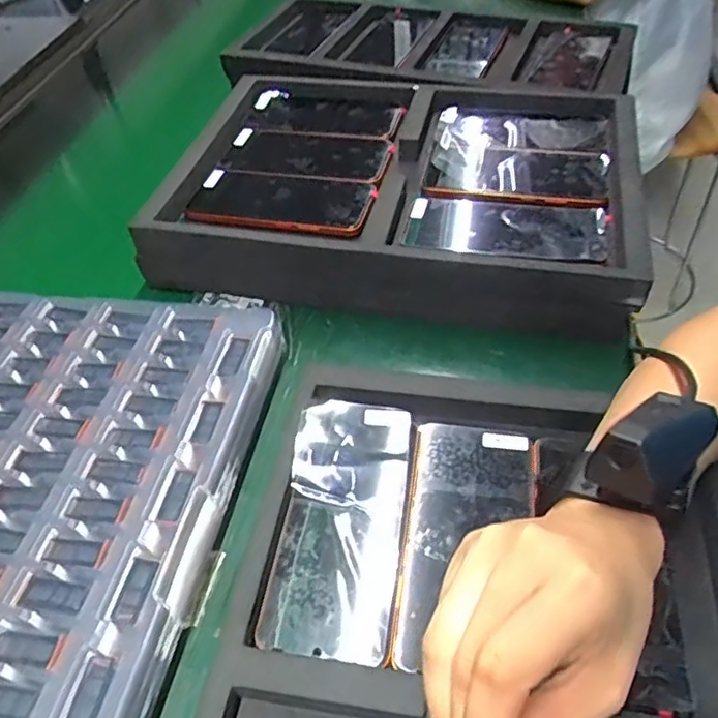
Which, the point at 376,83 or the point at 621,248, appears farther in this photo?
the point at 376,83

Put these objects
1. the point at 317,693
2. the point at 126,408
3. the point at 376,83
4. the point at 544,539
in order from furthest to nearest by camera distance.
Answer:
the point at 376,83 > the point at 126,408 > the point at 317,693 > the point at 544,539

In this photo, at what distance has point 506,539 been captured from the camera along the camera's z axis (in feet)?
0.804

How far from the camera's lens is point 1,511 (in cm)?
39.8

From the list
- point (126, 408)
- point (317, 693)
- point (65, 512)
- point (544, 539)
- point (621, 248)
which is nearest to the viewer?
point (544, 539)

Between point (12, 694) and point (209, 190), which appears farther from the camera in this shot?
point (209, 190)

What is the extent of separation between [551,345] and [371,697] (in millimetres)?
314

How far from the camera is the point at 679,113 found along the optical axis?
3.769 ft

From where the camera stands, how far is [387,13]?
909 millimetres

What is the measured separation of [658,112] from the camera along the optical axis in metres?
1.086

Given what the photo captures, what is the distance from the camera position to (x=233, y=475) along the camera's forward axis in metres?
0.434

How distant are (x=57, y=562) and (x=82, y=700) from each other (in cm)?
8.3

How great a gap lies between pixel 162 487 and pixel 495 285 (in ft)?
0.953

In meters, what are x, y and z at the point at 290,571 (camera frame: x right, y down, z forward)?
(-0.042, 0.128, 0.380)

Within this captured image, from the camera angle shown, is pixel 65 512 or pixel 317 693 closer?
pixel 317 693

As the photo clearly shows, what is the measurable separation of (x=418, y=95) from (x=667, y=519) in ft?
1.843

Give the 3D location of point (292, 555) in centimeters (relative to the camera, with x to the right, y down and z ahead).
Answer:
(-4.1, 12.1, 38.8)

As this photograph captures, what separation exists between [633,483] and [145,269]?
46.8cm

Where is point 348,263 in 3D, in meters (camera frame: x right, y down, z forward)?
(-0.009, -0.079, 0.522)

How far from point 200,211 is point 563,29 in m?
0.543

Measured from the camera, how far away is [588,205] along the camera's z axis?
0.554 m

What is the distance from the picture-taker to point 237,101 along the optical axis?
693 mm

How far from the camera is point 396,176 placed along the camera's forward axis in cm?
58.7
